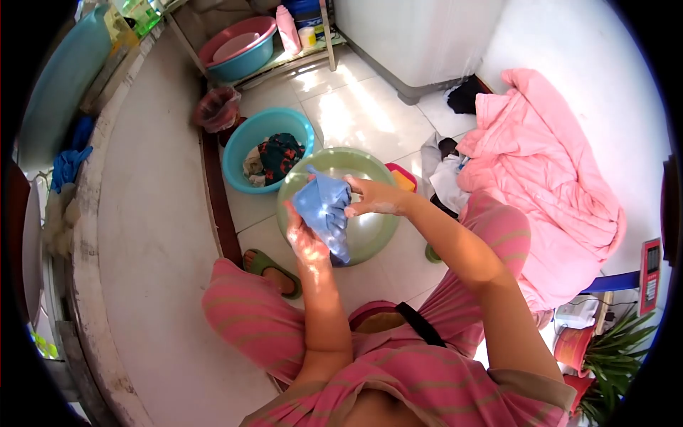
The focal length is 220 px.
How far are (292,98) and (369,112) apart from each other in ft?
1.38

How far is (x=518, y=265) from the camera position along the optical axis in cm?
30.3

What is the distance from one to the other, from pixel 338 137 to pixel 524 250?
2.598 feet

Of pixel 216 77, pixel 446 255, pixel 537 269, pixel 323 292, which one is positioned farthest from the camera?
pixel 216 77

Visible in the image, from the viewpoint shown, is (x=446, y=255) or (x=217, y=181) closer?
(x=446, y=255)

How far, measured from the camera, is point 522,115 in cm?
49.8

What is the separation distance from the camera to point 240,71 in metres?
0.82

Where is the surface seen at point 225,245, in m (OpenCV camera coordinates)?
(-0.422, 0.123, 0.701)

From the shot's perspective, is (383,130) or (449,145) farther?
(383,130)

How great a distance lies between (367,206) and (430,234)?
118 millimetres

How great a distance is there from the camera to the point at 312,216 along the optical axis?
34.6cm

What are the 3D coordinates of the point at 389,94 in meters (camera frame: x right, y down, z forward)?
(0.230, -0.565, 0.946)

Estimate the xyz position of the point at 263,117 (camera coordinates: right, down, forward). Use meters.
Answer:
(-0.320, -0.378, 0.794)

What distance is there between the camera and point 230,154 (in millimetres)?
765

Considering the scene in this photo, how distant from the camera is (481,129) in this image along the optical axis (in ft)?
2.15

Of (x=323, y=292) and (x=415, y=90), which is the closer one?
(x=323, y=292)

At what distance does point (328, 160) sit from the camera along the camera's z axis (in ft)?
2.44

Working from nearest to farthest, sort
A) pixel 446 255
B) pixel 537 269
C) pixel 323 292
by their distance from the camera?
pixel 446 255 < pixel 323 292 < pixel 537 269

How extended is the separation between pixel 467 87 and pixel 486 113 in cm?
36.6

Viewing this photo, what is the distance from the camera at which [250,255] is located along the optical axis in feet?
2.46

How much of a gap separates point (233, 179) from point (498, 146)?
0.94m

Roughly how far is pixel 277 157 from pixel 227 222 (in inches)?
12.99

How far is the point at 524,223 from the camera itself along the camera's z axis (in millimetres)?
302
